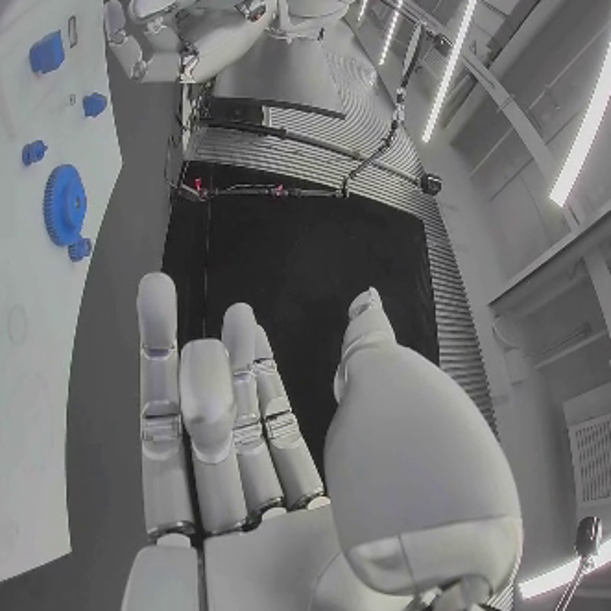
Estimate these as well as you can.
[INFO] camera-to-pixel (275, 312) distance: 1.00 metres.
[INFO] pixel (357, 192) depth estimate: 1.38 metres.
[INFO] pixel (408, 157) camera range: 2.10 metres.
[INFO] pixel (314, 226) depth from viewpoint: 1.17 metres.
[INFO] direct distance pixel (357, 192)–pixel (314, 226): 0.39 metres.
[INFO] more remote of pixel (362, 255) and pixel (466, 170): Pixel (466, 170).
